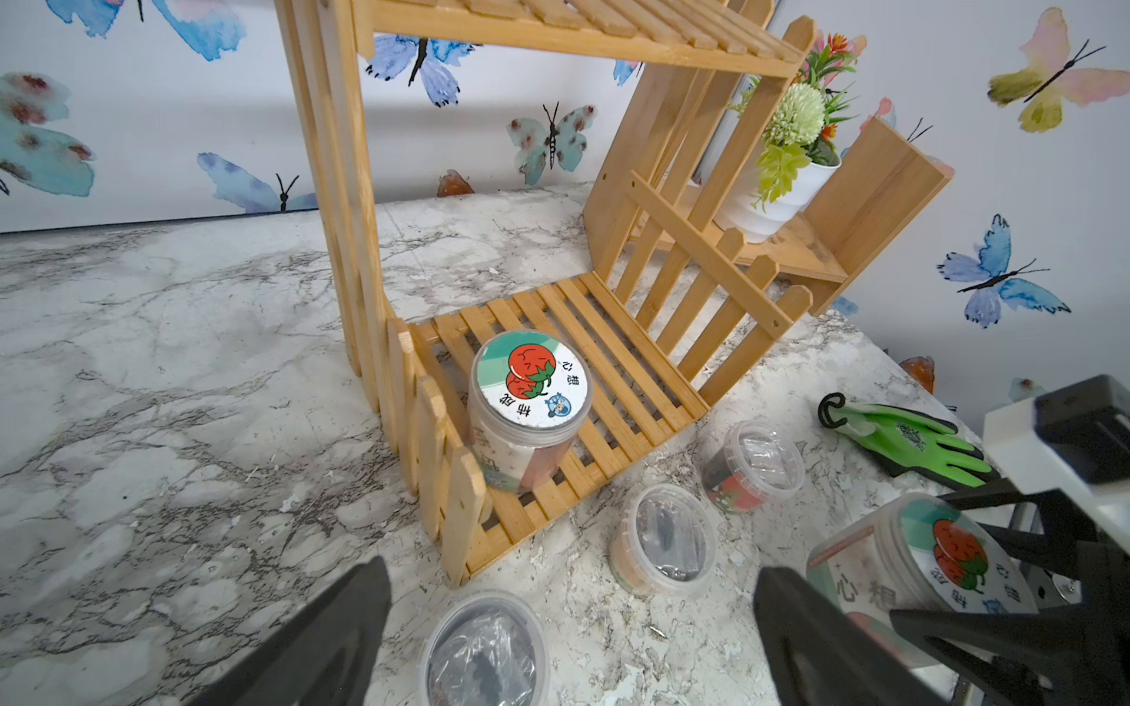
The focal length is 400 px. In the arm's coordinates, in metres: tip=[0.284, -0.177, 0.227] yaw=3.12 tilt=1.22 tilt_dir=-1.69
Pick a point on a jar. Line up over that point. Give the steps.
Jar: pixel (531, 386)
Where the gripper would land: (490, 669)
Gap right in the picture ~ 0.002 m
Gap up in the picture ~ 0.136 m
Picture right, in the arm's axes = (cos(yaw), sin(yaw)) = (cos(3.12), sin(3.12)) = (-1.000, 0.022)
Picture up, in the arm's axes = (-sin(yaw), cos(yaw)) = (-0.022, -1.000)
Move = gap right * picture right + gap up * picture up = 0.002 * (-1.000, 0.022) + 0.136 * (-0.022, -1.000) = (-0.005, -0.136) m
Target = tip + move = (0.284, -0.177) + (-0.005, -0.136) = (0.279, -0.313) m
Length of the move = sqrt((-0.005)**2 + (-0.136)**2) = 0.136 m
Lined up before the move (within 0.02 m)? 0.136 >= 0.02, so no
